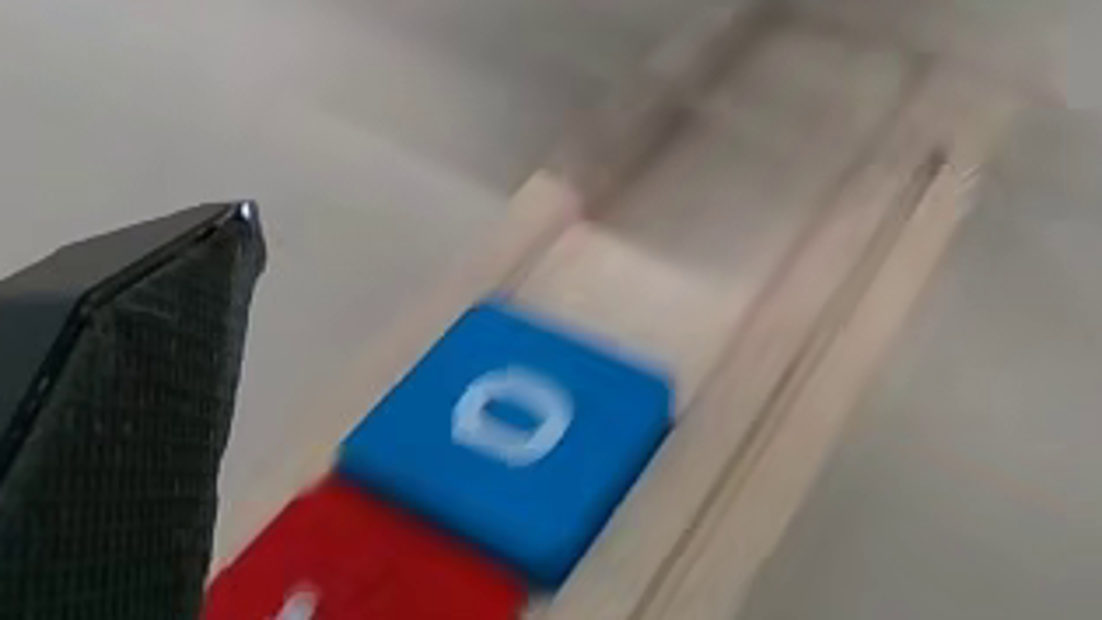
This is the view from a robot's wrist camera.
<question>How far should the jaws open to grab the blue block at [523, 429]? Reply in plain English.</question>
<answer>About 0.032 meters across.</answer>
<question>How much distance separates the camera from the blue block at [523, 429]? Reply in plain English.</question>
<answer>The depth is 0.169 meters.</answer>
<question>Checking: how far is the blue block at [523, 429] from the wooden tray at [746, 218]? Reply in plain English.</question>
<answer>Looks like 0.057 meters.</answer>
